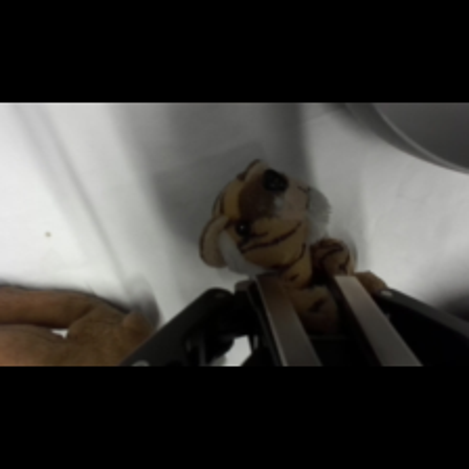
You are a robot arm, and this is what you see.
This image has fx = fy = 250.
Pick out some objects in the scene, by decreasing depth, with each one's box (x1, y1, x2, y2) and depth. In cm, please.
brown plush toy: [0, 287, 155, 366]; 15.0 cm
gray round container: [348, 103, 469, 172]; 13.9 cm
brown plush toy: [201, 161, 385, 333]; 11.6 cm

